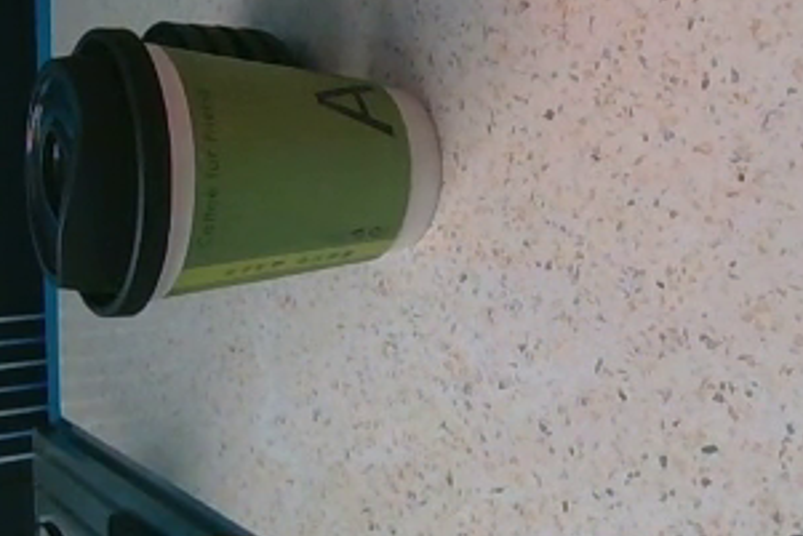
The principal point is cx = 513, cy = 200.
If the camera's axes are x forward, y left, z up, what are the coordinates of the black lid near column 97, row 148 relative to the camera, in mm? (291, 116, 15)
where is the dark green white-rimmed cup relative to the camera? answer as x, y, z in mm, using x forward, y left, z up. (297, 95, 9)
